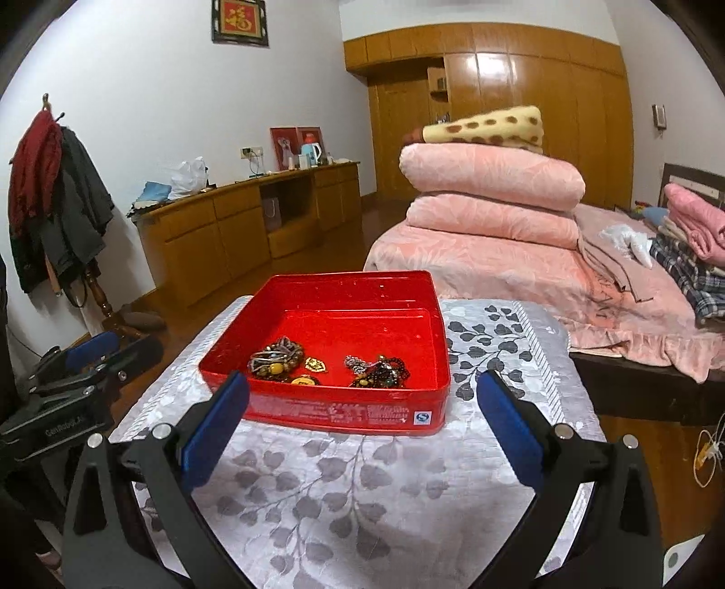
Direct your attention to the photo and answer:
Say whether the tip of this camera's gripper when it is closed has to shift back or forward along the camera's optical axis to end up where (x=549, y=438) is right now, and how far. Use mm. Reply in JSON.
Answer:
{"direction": "back", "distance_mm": 65}

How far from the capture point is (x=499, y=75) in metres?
2.058

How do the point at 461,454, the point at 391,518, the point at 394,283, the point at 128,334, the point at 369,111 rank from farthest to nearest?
the point at 369,111 > the point at 128,334 > the point at 394,283 > the point at 461,454 > the point at 391,518

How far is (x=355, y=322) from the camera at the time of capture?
41.8 cm

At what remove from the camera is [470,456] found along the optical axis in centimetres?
20.8

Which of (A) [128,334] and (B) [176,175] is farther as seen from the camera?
(B) [176,175]

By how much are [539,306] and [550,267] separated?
0.370 metres

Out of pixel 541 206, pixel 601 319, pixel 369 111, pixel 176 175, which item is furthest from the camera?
pixel 369 111

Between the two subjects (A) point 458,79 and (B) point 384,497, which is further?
(A) point 458,79

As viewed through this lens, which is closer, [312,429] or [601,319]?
[312,429]

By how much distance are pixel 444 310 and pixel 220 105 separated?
235.3 cm

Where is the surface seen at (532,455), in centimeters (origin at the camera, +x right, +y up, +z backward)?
(5.3, -4.9, -6.5)

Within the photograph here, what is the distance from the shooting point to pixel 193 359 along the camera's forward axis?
0.354 metres

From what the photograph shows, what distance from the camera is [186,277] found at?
1383 millimetres

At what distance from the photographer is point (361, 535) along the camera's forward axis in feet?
0.512

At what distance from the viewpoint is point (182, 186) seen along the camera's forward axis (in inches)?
52.05

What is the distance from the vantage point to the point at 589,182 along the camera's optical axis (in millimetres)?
2129

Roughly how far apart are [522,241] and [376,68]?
11.555 feet

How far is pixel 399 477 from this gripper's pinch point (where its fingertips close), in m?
0.142

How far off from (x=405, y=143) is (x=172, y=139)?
1669 millimetres

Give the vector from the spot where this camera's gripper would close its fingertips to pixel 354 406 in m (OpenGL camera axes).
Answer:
(-0.009, -0.056, -0.094)

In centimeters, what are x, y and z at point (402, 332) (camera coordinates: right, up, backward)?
(5.4, -5.0, -38.7)

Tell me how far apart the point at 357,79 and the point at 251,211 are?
2926mm

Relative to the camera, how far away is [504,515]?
0.150 meters

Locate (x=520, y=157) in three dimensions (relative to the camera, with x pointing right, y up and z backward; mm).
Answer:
(504, 447, -709)

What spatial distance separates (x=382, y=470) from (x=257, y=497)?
11.5 centimetres

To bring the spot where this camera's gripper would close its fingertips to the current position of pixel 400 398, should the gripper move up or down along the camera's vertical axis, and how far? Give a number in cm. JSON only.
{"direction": "down", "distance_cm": 4.6}
